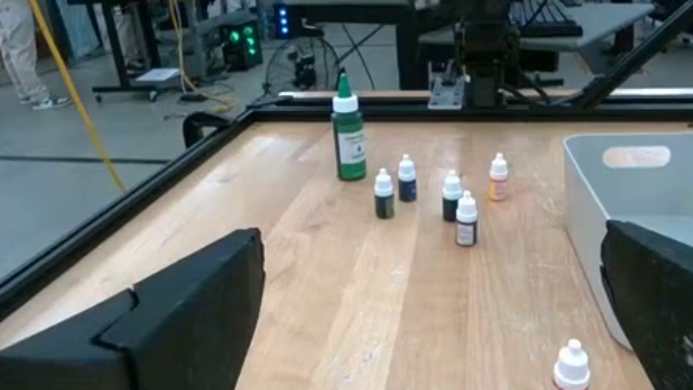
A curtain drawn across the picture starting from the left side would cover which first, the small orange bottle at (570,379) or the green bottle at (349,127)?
The green bottle.
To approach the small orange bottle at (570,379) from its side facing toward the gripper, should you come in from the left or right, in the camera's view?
Left.
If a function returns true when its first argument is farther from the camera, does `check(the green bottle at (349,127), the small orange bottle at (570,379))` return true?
Yes.
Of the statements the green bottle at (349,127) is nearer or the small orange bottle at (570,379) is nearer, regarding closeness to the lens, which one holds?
The small orange bottle is nearer.
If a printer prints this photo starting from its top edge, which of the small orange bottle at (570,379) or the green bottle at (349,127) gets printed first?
The green bottle.
